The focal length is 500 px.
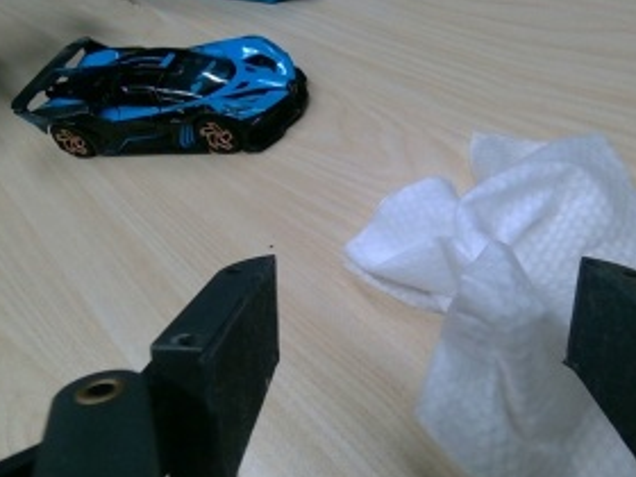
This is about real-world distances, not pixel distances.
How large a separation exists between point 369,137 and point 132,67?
0.13 meters

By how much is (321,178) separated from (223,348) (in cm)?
15.5

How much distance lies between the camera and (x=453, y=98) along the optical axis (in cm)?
22.9

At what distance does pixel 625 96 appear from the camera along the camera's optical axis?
197mm

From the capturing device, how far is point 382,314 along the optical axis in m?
0.17

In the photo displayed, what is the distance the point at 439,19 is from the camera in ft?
0.92

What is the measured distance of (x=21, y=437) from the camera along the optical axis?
0.18 m

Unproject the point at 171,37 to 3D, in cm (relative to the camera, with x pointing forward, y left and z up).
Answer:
(36.0, 10.0, 14.0)

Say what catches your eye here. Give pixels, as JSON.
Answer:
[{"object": "crumpled white wipe", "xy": [521, 262]}]

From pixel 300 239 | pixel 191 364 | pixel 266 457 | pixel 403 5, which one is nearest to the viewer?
pixel 191 364

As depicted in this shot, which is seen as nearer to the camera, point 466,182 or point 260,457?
point 260,457

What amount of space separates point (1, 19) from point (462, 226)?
509mm

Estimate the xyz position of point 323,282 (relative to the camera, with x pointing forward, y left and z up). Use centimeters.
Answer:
(18.2, -0.3, -1.6)

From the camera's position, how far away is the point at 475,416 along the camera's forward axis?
0.12 meters

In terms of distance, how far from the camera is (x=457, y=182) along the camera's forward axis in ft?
0.64

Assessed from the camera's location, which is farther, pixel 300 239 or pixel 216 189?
pixel 216 189

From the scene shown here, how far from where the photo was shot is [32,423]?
7.12 inches

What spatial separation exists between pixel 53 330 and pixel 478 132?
7.57 inches
